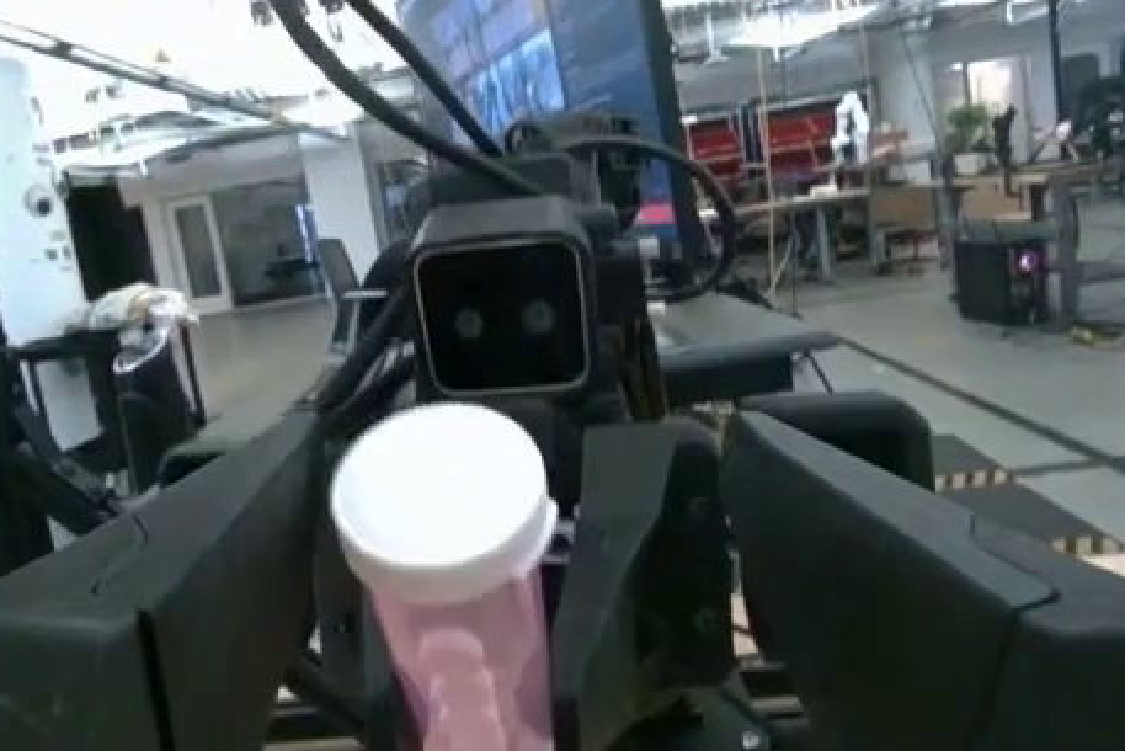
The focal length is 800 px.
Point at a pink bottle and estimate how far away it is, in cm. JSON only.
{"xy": [446, 513], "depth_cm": 9.1}
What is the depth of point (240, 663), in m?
0.08
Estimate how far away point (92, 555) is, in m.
0.07
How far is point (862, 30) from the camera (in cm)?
518.6
